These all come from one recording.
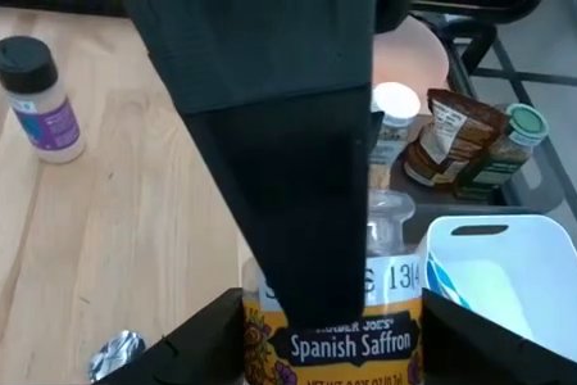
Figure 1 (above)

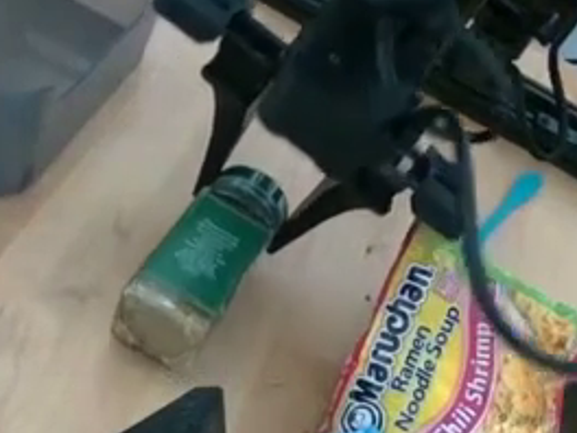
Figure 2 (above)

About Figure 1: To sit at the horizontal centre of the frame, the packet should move left.
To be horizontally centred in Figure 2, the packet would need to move left.
